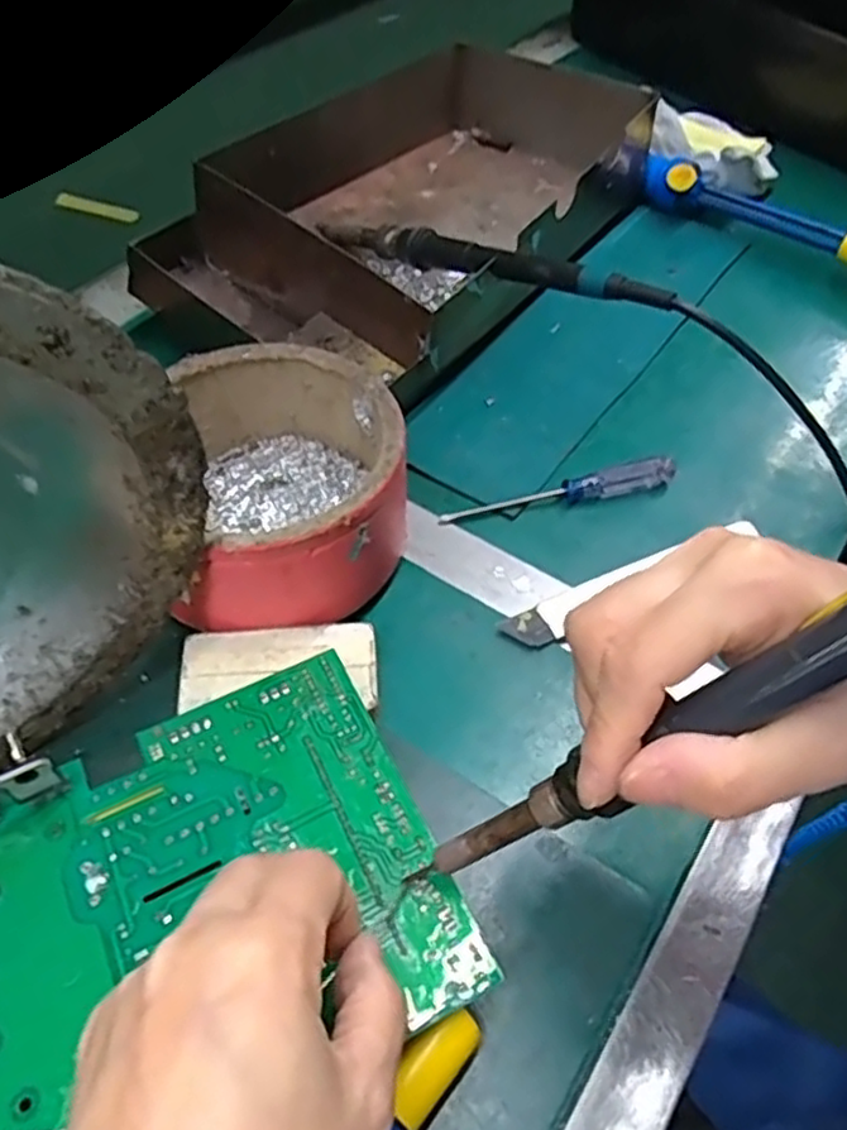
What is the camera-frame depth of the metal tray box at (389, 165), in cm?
49.6
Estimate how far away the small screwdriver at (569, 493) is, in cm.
39.1
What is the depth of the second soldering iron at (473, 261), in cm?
43.7
